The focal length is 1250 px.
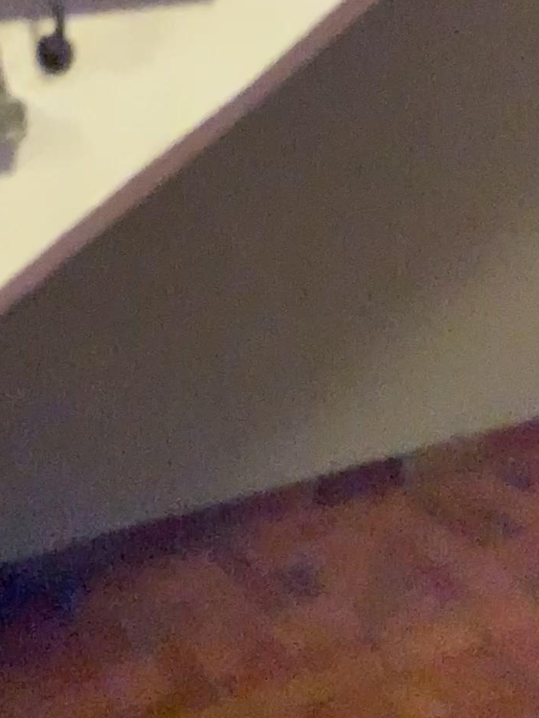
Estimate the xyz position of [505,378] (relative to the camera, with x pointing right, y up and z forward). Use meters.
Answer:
(0.75, -0.06, 4.00)

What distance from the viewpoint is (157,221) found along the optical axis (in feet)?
11.3

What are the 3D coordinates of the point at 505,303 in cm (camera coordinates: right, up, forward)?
(74, 18, 392)

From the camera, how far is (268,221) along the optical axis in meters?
3.56

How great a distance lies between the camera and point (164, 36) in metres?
1.57

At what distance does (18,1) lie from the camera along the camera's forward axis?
148cm

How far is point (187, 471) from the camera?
3.66 m

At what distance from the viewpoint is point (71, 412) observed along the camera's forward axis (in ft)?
11.4

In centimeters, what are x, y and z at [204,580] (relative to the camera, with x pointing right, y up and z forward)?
(-18, -60, 344)

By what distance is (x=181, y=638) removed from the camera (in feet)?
10.4

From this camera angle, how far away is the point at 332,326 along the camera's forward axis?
3707 millimetres

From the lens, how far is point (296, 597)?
10.8 feet
